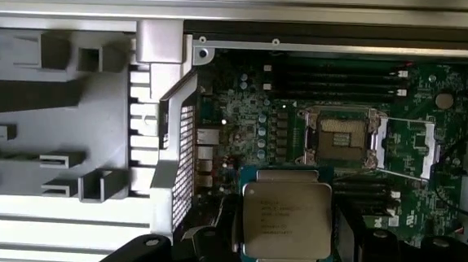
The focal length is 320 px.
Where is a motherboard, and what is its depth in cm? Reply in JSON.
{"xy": [373, 120], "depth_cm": 36.3}
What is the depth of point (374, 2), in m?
0.382
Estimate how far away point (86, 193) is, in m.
0.361
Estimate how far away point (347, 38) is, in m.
0.215
